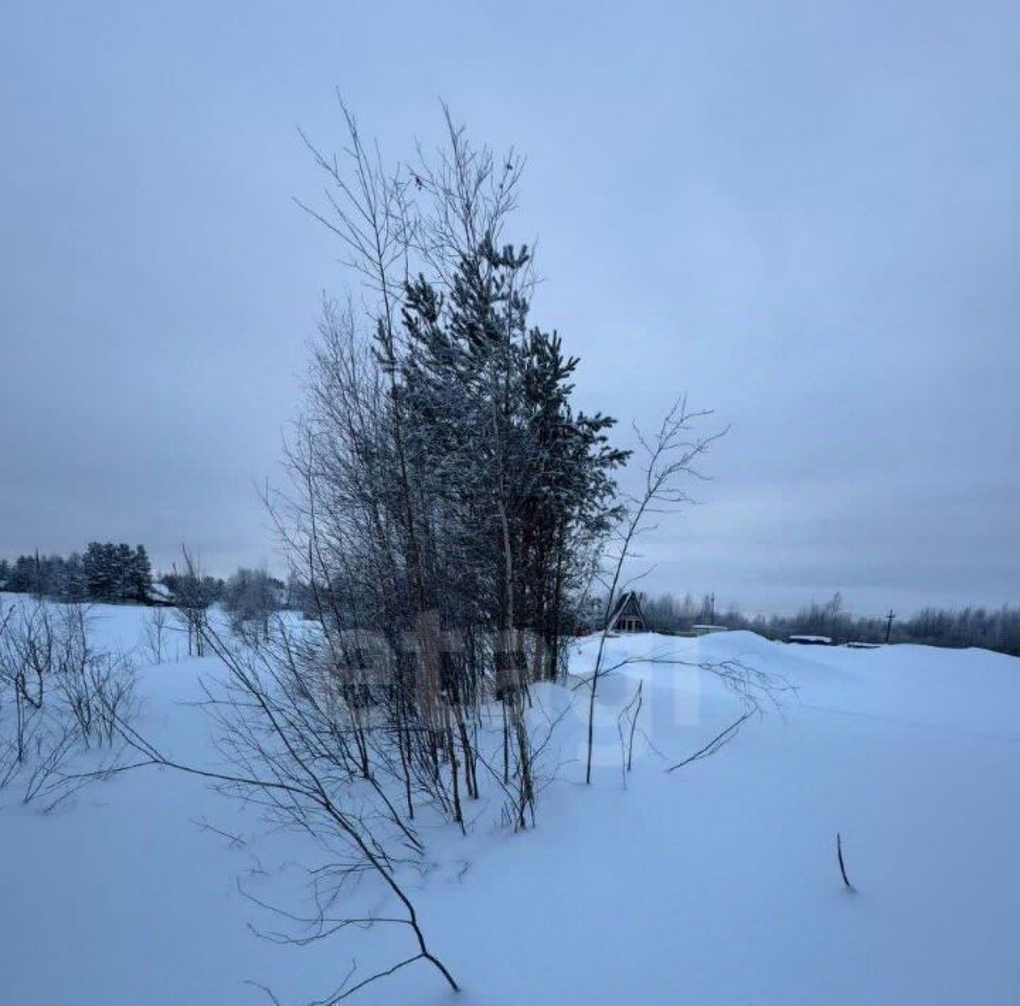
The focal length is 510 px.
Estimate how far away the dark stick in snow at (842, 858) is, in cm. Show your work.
Endpoints: (836, 834), (851, 892)
Real span ≈ 35.1 cm
Apparent span = √((851 - 836)² + (892 - 834)²) = 60 px
Distance = focal length × real span / apparent span = 510 × 35.1 / 60 = 298.4 cm
